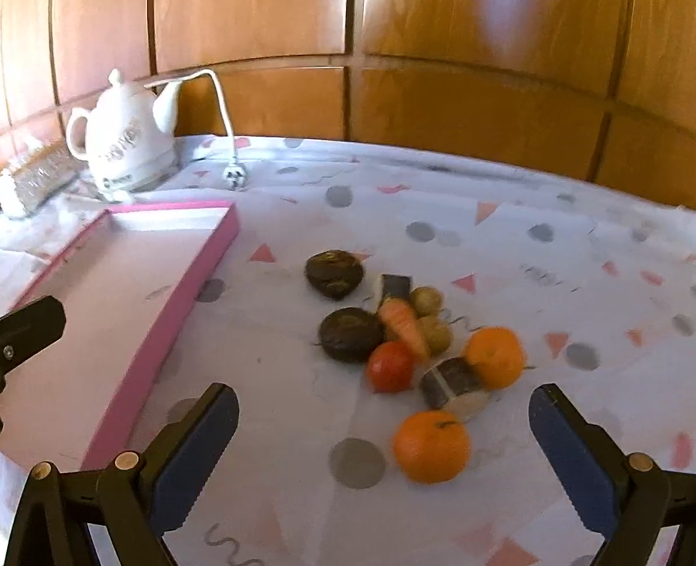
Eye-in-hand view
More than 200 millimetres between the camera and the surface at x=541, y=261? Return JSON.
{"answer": true}

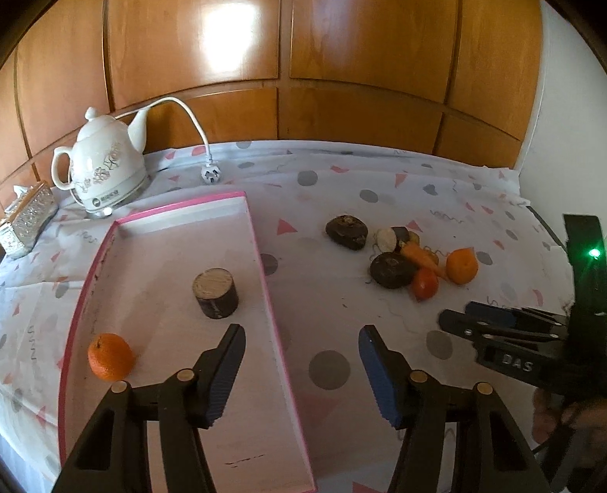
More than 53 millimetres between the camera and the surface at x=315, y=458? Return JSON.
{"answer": true}

